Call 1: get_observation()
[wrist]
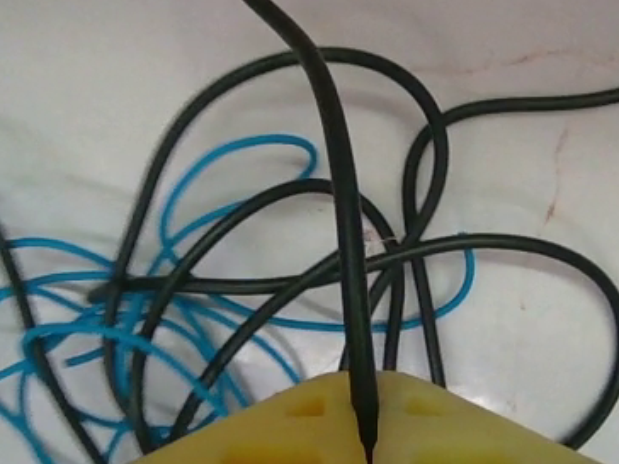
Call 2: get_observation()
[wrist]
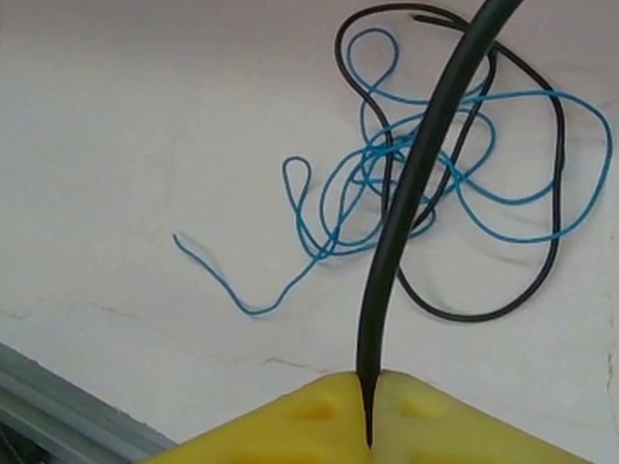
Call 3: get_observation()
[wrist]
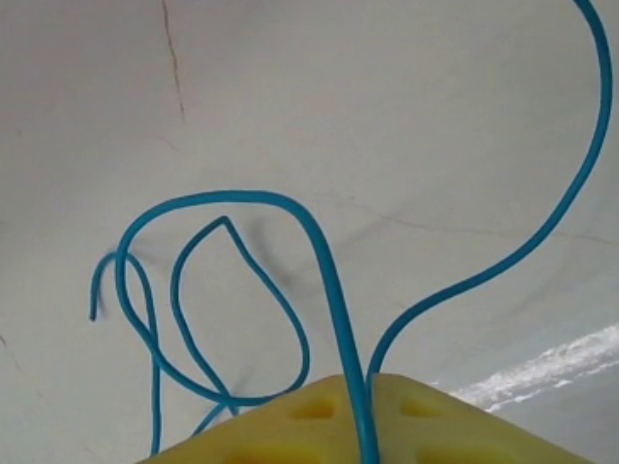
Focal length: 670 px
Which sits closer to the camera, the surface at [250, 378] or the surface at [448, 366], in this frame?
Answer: The surface at [448, 366].
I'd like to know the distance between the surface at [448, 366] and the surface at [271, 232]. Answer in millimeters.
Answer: 56 mm.
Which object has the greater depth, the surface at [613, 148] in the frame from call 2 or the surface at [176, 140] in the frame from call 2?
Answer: The surface at [176, 140] in the frame from call 2.
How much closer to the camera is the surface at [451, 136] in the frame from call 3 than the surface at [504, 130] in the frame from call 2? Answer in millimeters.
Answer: 153 mm.
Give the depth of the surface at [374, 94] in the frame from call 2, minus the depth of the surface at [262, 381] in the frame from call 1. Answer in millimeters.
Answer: 168 mm.
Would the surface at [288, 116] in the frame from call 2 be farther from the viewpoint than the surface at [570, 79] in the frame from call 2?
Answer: Yes.
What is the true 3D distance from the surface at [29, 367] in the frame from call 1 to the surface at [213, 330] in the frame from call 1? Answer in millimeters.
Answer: 47 mm.
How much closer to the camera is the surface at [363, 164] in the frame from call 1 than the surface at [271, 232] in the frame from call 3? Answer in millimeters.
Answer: 26 mm.
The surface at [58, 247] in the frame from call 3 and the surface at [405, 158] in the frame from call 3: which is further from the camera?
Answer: The surface at [58, 247] in the frame from call 3.
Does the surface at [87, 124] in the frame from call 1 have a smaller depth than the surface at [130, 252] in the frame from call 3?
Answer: Yes.
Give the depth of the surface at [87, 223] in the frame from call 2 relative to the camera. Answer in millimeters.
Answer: 443 mm.
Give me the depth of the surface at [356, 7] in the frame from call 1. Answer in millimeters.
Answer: 139 mm.
